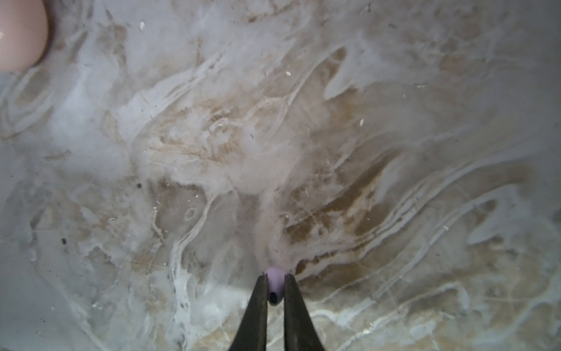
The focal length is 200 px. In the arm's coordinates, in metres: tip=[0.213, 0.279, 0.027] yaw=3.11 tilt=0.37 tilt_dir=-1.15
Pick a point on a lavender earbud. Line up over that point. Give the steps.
Lavender earbud: pixel (275, 274)
Where the gripper would land: (278, 268)
Gap right in the image ≈ -0.001 m
Gap up in the image ≈ -0.003 m
Image right, in the arm's axes = (cos(yaw), sin(yaw)) = (cos(3.11), sin(3.11)) = (-1.000, 0.032)
Image up, in the arm's axes = (-sin(yaw), cos(yaw)) = (-0.032, -1.000)
Move = gap right × image right + gap up × image up = -0.001 × (-1.000, 0.032) + (-0.003) × (-0.032, -1.000) = (0.001, 0.003) m
Goal = tip + move = (0.213, 0.279) + (0.001, 0.003) = (0.214, 0.282) m
Distance to move = √(0.001² + 0.003²) = 0.003 m
Lined up to begin with (within 0.02 m)? 0.003 < 0.02, so yes
